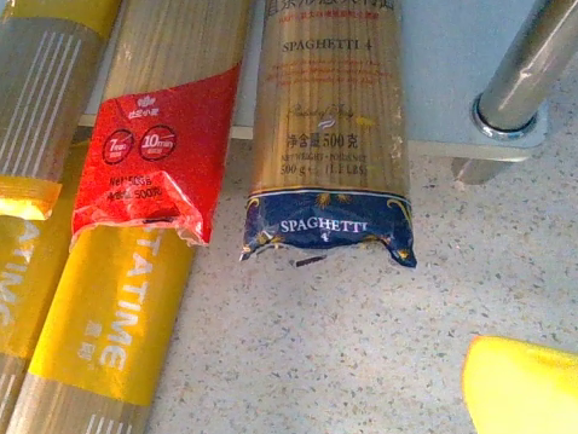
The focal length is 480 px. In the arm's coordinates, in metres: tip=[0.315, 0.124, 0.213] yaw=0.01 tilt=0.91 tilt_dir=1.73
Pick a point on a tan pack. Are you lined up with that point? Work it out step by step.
Tan pack: at (333, 85)
Where the gripper would land if it went straight down: (294, 389)
Gap right in the picture ~ 0.035 m
Gap up in the picture ~ 0.139 m
Picture right, in the arm's axes = (cos(yaw), sin(yaw)) = (cos(0.01), sin(0.01)) = (1.000, 0.010)
Picture up, in the arm's axes = (-sin(yaw), cos(yaw)) = (-0.010, 1.000)
Move = gap right * picture right + gap up * picture up = 0.035 * (1.000, 0.010) + 0.139 * (-0.010, 1.000) = (0.034, 0.139) m
Goal = tip + move = (0.315, 0.124) + (0.034, 0.139) = (0.349, 0.263) m
Length of the move = sqrt(0.034**2 + 0.139**2) = 0.143 m
Lined up (within 0.02 m)? 0.143 >= 0.02, so no
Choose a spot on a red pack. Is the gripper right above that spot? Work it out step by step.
Red pack: at (181, 47)
Where the gripper would land if it went straight down: (294, 389)
Gap right in the picture ~ -0.045 m
Gap up in the picture ~ 0.177 m
Picture right, in the arm's axes = (cos(yaw), sin(yaw)) = (cos(0.01), sin(0.01)) = (1.000, 0.010)
Picture up, in the arm's axes = (-sin(yaw), cos(yaw)) = (-0.010, 1.000)
Move = gap right * picture right + gap up * picture up = -0.045 * (1.000, 0.010) + 0.177 * (-0.010, 1.000) = (-0.047, 0.177) m
Goal = tip + move = (0.315, 0.124) + (-0.047, 0.177) = (0.268, 0.301) m
Length of the move = sqrt((-0.047)**2 + 0.177**2) = 0.183 m
Lined up (within 0.02 m)? 0.183 >= 0.02, so no
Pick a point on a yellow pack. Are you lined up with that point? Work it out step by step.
Yellow pack: at (30, 62)
Where the gripper would land if it went straight down: (294, 389)
Gap right in the picture ~ -0.144 m
Gap up in the picture ~ 0.187 m
Picture right, in the arm's axes = (cos(yaw), sin(yaw)) = (cos(0.01), sin(0.01)) = (1.000, 0.010)
Picture up, in the arm's axes = (-sin(yaw), cos(yaw)) = (-0.010, 1.000)
Move = gap right * picture right + gap up * picture up = -0.144 * (1.000, 0.010) + 0.187 * (-0.010, 1.000) = (-0.146, 0.186) m
Goal = tip + move = (0.315, 0.124) + (-0.146, 0.186) = (0.169, 0.310) m
Length of the move = sqrt((-0.146)**2 + 0.186**2) = 0.236 m
Lined up (within 0.02 m)? 0.236 >= 0.02, so no
